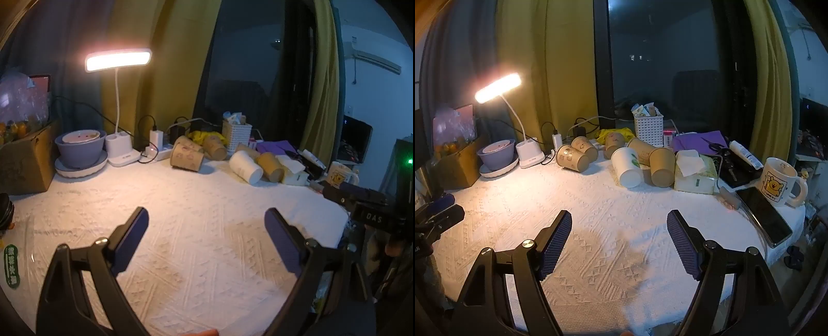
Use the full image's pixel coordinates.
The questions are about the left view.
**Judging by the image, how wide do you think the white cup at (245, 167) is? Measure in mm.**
64 mm

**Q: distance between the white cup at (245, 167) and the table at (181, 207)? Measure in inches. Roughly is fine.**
9 in

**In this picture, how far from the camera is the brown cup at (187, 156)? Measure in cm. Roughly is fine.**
43 cm

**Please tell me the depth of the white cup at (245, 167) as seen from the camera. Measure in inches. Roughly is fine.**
17 in

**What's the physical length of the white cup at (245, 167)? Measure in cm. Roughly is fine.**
11 cm

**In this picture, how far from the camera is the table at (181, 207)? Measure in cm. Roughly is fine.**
31 cm

